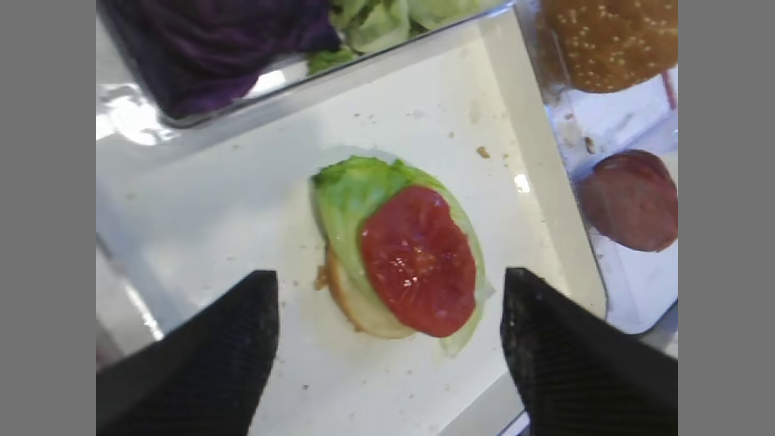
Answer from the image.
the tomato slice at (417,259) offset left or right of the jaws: Right: 1.5 cm.
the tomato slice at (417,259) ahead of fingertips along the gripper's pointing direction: 9.5 cm.
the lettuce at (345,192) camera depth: 21.9 cm.
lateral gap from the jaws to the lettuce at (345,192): Left: 2.1 cm.
